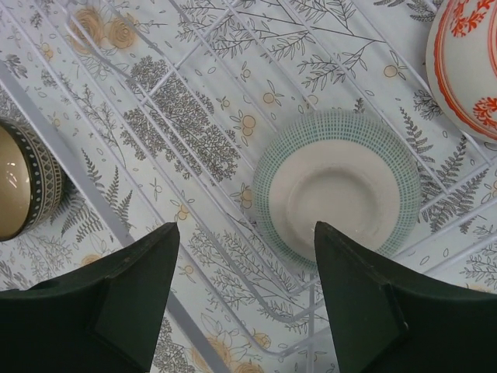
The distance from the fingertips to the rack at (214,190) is 12.0 centimeters.
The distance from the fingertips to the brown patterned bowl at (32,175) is 20.2 centimeters.
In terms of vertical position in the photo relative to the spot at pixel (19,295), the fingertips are further up.
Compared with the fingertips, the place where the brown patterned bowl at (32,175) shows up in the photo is higher.
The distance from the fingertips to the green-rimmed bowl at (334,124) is 7.9 centimeters.
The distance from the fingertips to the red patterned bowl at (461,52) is 14.3 centimeters.
